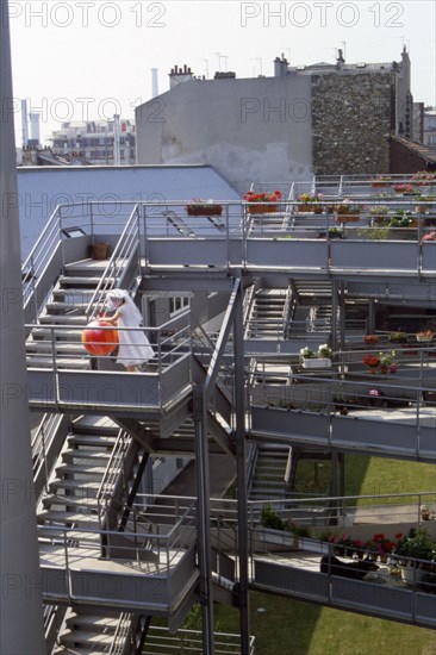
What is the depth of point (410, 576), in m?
14.211
